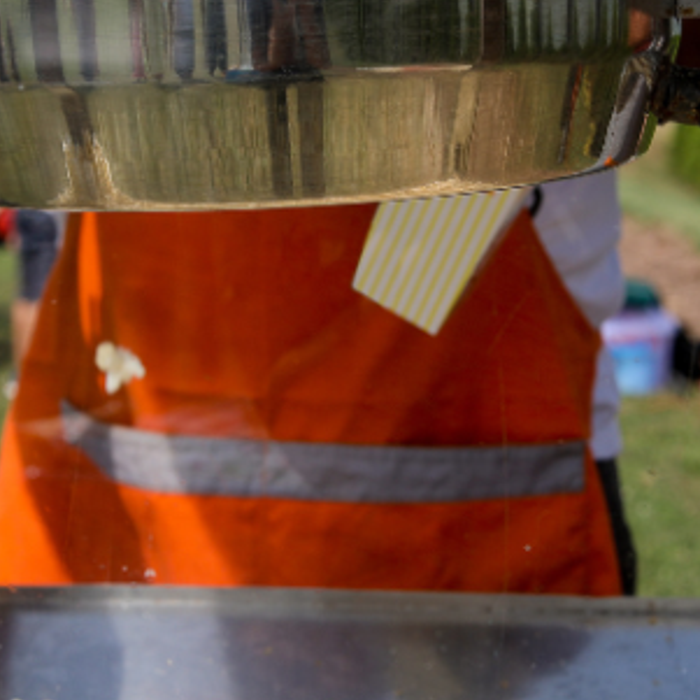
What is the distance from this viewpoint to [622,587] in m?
1.26

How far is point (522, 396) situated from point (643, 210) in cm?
55

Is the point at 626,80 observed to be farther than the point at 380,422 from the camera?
No

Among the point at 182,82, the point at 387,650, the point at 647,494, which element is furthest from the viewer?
the point at 647,494

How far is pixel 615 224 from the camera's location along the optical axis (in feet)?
4.13

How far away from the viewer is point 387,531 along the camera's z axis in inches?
45.2

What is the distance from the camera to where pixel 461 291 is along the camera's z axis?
1.09 m

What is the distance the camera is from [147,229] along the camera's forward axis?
111cm

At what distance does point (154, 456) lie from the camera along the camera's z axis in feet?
3.66

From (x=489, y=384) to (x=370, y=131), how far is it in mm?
610

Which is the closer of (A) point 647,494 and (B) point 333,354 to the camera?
(B) point 333,354

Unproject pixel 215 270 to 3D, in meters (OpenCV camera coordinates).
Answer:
(-0.11, -0.07, 1.12)

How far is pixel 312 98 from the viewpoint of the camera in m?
0.52

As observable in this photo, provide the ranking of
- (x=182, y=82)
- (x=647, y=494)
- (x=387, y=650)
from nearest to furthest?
(x=182, y=82) < (x=387, y=650) < (x=647, y=494)

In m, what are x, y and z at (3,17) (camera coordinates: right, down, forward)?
(-0.14, -0.13, 0.52)

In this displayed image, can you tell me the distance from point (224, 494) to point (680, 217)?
1061mm

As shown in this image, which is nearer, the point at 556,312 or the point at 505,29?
the point at 505,29

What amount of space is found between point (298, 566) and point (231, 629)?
0.13m

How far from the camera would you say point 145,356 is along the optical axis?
1131 mm

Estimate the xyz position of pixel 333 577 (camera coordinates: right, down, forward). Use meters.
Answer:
(-0.01, 0.19, 1.14)

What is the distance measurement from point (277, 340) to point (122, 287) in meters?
0.14

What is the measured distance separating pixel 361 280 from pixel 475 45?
22.6 inches

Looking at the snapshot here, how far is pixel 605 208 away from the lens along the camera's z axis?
4.06 ft
